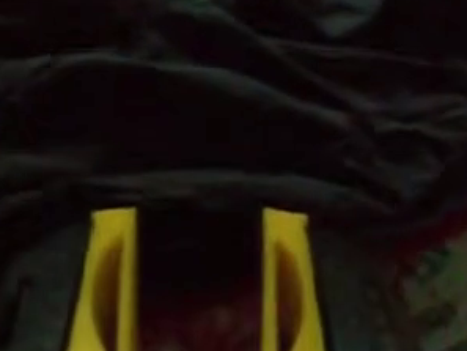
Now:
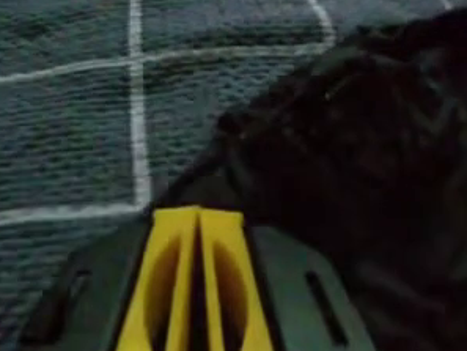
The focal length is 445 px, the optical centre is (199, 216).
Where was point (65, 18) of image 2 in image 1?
out of view
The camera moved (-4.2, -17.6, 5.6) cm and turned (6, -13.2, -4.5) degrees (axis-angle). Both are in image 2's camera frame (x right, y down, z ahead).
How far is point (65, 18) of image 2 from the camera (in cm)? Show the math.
Same point in image 1: out of view, so can't triangulate
Estimated depth ≈ 42.4 cm
